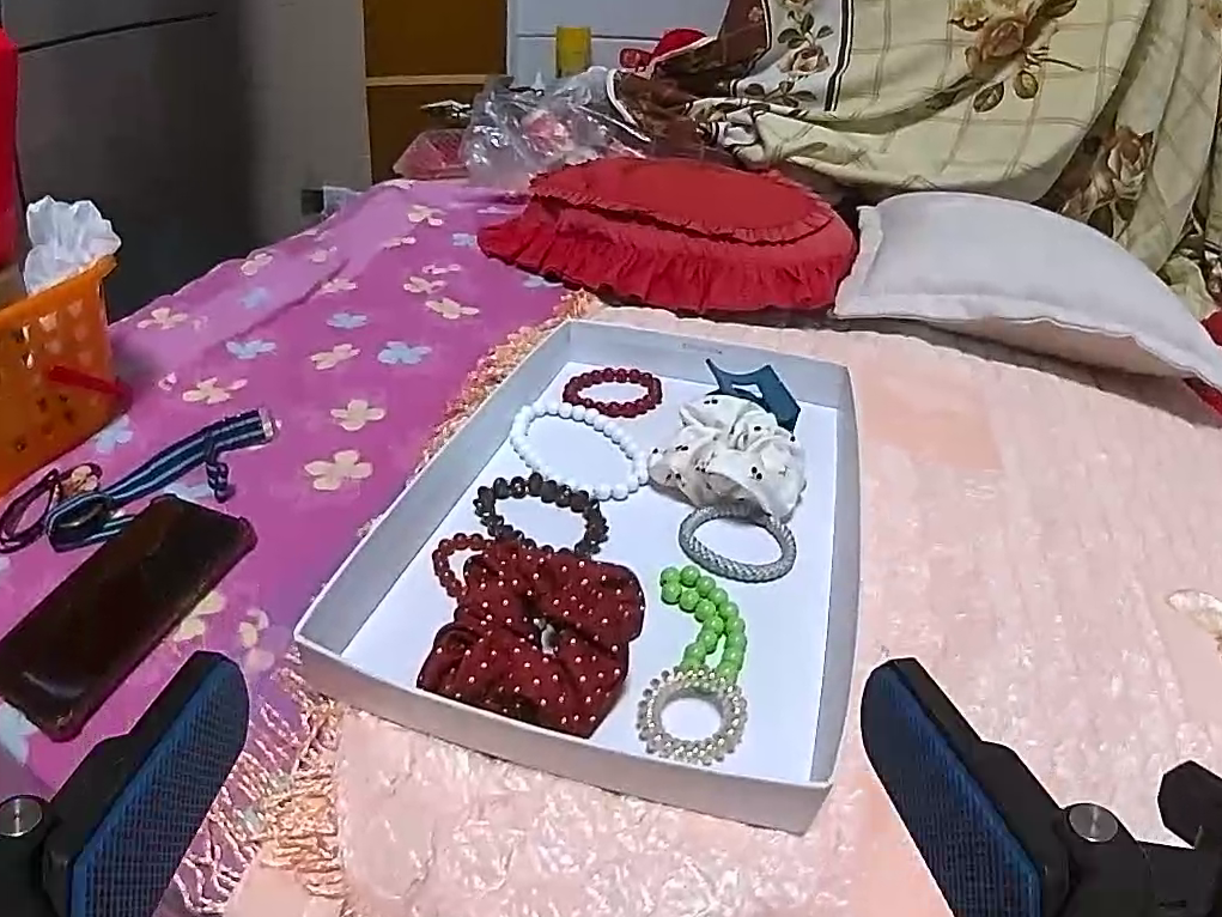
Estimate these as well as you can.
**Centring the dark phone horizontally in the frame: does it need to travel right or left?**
right

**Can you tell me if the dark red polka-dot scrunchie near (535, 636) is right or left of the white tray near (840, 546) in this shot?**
left

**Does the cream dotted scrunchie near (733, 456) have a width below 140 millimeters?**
Yes

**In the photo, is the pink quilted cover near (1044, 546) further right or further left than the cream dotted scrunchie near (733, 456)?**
right

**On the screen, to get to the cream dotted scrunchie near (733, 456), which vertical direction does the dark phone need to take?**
up

